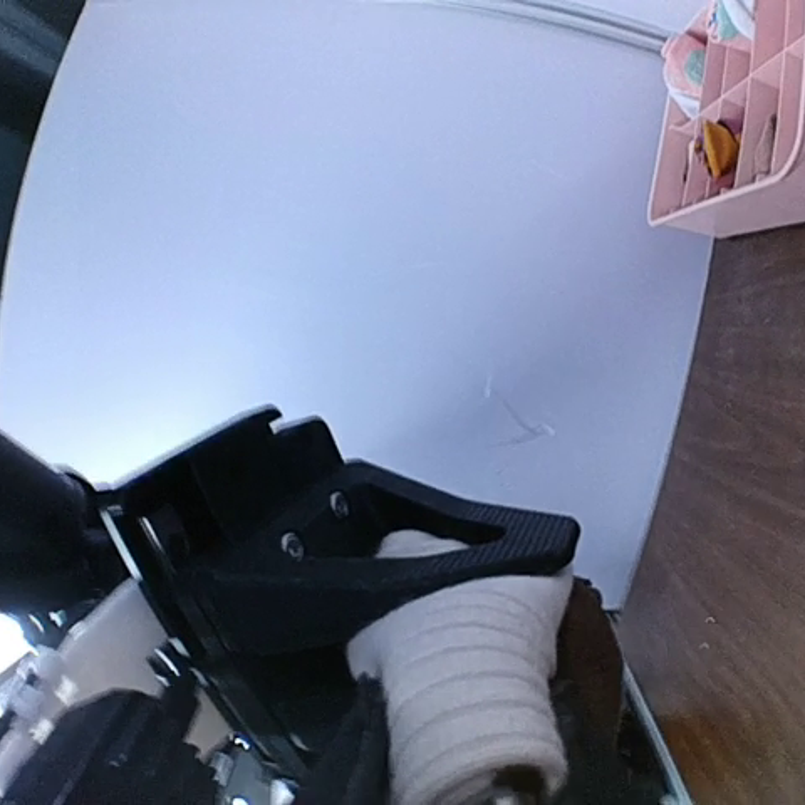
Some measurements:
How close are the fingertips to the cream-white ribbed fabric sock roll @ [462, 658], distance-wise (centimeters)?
3.1 cm
